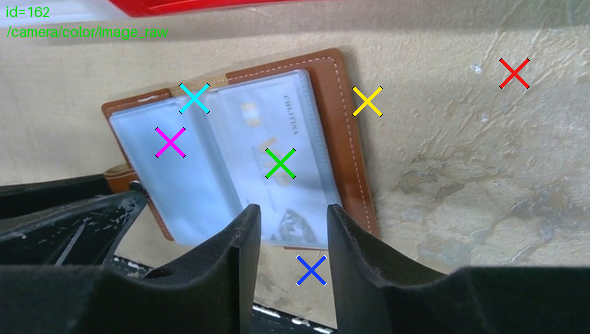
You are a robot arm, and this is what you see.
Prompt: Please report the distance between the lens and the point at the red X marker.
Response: approx. 11.7 cm

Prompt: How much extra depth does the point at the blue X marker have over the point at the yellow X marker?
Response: approx. 6.3 cm

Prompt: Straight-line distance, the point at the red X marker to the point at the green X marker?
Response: approx. 10.2 cm

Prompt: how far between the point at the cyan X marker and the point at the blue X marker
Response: approx. 12.4 cm

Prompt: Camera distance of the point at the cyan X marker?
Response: approx. 16.8 cm

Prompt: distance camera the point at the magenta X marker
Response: approx. 18.7 cm

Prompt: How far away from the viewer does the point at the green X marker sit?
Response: approx. 16.3 cm

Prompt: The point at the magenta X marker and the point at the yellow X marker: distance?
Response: approx. 11.2 cm

